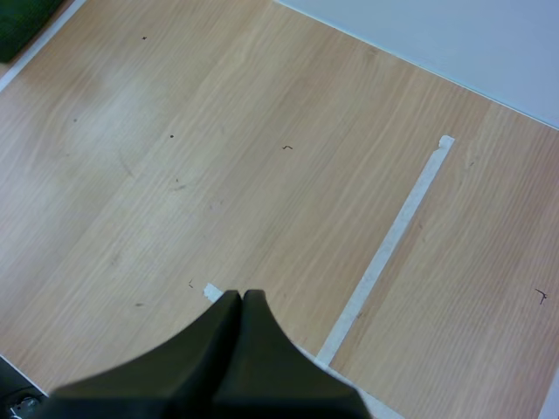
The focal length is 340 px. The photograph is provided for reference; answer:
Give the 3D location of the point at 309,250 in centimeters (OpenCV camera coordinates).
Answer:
(2.4, 3.5, 30.6)

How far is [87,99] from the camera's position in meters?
0.365

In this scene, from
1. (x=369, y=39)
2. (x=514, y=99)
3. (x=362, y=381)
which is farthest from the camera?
(x=369, y=39)

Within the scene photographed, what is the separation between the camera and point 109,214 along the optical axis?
328 mm

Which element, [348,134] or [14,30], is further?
[14,30]

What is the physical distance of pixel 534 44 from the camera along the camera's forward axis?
33.7 centimetres

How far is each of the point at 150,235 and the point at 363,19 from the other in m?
0.314

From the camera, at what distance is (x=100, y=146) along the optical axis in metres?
0.349

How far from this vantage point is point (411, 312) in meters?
0.287

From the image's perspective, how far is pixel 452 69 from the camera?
33.8 cm

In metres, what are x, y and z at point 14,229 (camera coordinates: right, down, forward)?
(-0.265, 0.016, 0.330)

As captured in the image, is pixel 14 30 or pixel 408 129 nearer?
pixel 408 129

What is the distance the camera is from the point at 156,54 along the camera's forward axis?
1.230 ft

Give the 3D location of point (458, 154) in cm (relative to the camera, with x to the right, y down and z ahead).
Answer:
(16.8, -5.5, 32.1)

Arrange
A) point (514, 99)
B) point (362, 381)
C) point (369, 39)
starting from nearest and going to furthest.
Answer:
point (362, 381) < point (514, 99) < point (369, 39)

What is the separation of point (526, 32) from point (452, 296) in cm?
28.0

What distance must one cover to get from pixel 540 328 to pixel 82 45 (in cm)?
53.9

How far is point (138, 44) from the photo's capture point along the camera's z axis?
381mm

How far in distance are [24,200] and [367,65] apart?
37.8cm

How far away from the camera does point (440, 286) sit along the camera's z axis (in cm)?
29.0

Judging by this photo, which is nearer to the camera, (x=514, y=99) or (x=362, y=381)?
(x=362, y=381)

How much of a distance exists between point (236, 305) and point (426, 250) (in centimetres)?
24.3

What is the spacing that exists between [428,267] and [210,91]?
0.909ft
